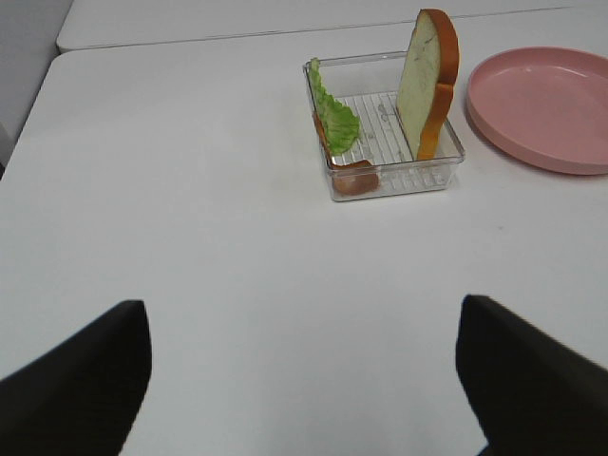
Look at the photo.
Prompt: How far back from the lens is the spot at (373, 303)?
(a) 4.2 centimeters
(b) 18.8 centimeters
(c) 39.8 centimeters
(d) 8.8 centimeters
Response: (c)

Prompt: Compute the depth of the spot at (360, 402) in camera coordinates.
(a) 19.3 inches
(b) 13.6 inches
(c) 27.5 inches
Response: (b)

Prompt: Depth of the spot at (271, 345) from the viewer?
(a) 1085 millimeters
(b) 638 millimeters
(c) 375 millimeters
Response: (c)

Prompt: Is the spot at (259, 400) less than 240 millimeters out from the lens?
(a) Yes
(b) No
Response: (b)

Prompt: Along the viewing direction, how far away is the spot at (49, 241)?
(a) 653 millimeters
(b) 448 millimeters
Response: (b)

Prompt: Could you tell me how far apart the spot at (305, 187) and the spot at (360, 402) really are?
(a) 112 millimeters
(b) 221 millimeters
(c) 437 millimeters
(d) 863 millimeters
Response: (b)

